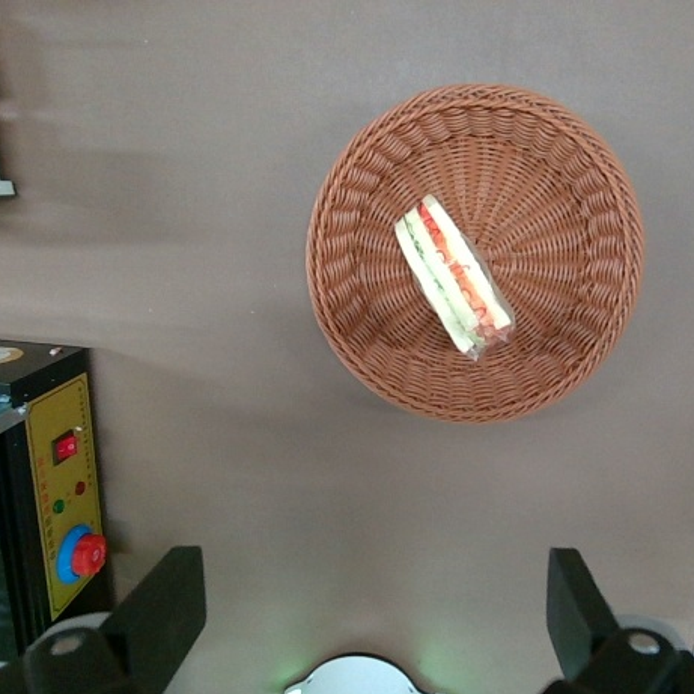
Query: I'm curious how wide the basket @ (362,181) is. [m] Answer in JSON.
Result: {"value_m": 0.290}
Query: Planning a pinch grasp on the sandwich @ (453,274): how wide is it (m)? Answer in JSON.
Result: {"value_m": 0.054}
Query: Say the depth of the basket @ (362,181). [m] Answer in JSON.
Result: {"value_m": 0.515}
